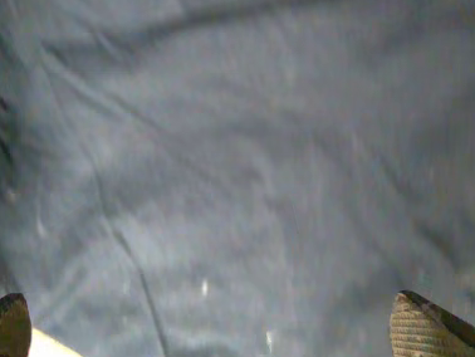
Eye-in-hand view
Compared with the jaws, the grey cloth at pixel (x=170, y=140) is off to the left.
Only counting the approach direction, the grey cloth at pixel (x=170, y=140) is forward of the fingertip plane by 14.0 cm.
